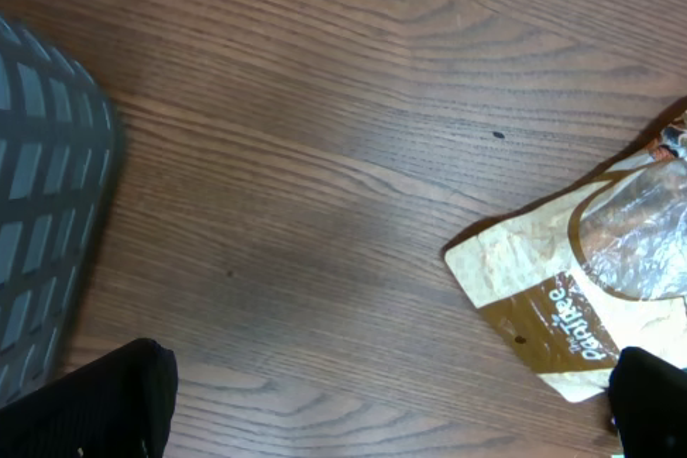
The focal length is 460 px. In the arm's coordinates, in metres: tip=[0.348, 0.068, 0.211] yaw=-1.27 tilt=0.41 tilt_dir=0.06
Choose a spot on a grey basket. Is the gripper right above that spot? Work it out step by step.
Grey basket: at (28, 127)
Going straight down, the gripper lands at: (355, 237)
Offset right in the picture: about -0.134 m
Offset up in the picture: about 0.059 m
Picture right, in the arm's axes = (cos(yaw), sin(yaw)) = (cos(-1.27), sin(-1.27)) = (0.296, -0.955)
Picture up, in the arm's axes = (-sin(yaw), cos(yaw)) = (0.955, 0.296)
Move = offset right * picture right + offset up * picture up = -0.134 * (0.296, -0.955) + 0.059 * (0.955, 0.296) = (0.017, 0.145) m
Goal = tip + move = (0.348, 0.068) + (0.017, 0.145) = (0.365, 0.213) m
Length of the move = sqrt(0.017^2 + 0.145^2) = 0.146 m
Lined up (within 0.02 m)? 0.146 >= 0.02, so no
